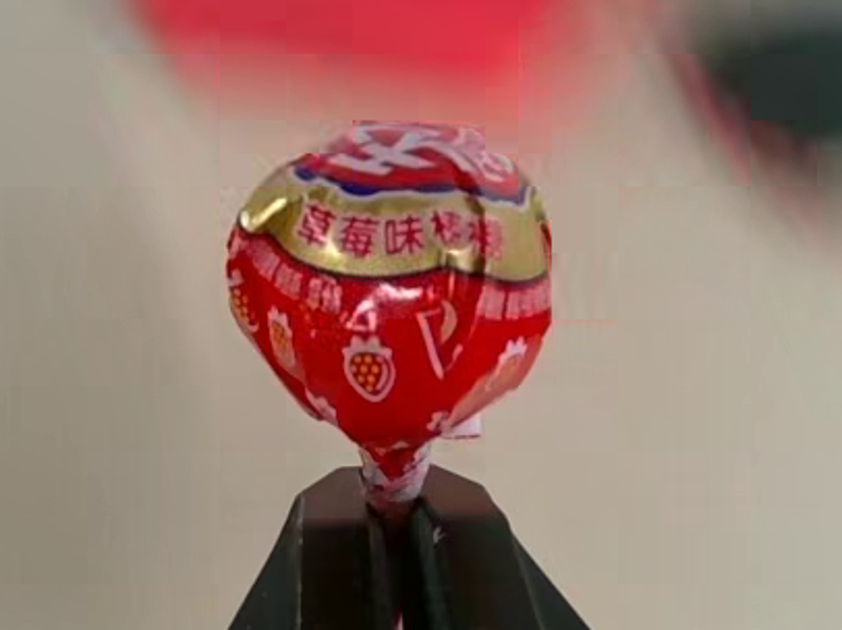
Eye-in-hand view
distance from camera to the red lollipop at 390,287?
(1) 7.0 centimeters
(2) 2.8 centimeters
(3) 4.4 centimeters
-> (1)
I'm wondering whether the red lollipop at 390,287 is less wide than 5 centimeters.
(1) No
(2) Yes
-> (2)
